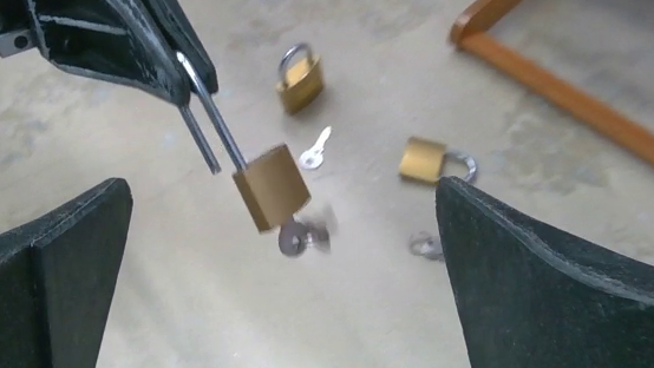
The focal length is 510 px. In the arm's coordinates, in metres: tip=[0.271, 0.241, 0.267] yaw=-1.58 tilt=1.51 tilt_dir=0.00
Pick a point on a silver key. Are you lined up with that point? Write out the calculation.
Silver key: at (311, 158)
Going straight down, the gripper lands at: (361, 363)
Gap right in the image: about -0.030 m
Gap up in the image: about 0.170 m
Image right, in the arm's axes = (cos(yaw), sin(yaw)) = (cos(-1.58), sin(-1.58)) = (-0.009, -1.000)
Image up, in the arm's axes = (-sin(yaw), cos(yaw)) = (1.000, -0.009)
Move = gap right * image right + gap up * image up = -0.030 * (-0.009, -1.000) + 0.170 * (1.000, -0.009) = (0.170, 0.028) m
Target = tip + move = (0.271, 0.241) + (0.170, 0.028) = (0.441, 0.269) m
Distance to move = sqrt(0.170^2 + 0.028^2) = 0.172 m
Lined up (within 0.02 m)? 0.172 >= 0.02, so no
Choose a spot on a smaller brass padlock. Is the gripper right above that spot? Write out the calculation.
Smaller brass padlock: at (301, 76)
Going straight down, the gripper lands at: (361, 363)
Gap right in the image: about -0.029 m
Gap up in the image: about 0.232 m
Image right, in the arm's axes = (cos(yaw), sin(yaw)) = (cos(-1.58), sin(-1.58)) = (-0.009, -1.000)
Image up, in the arm's axes = (-sin(yaw), cos(yaw)) = (1.000, -0.009)
Move = gap right * image right + gap up * image up = -0.029 * (-0.009, -1.000) + 0.232 * (1.000, -0.009) = (0.232, 0.027) m
Target = tip + move = (0.271, 0.241) + (0.232, 0.027) = (0.503, 0.268) m
Distance to move = sqrt(0.232^2 + 0.027^2) = 0.234 m
Lined up (within 0.02 m)? 0.234 >= 0.02, so no
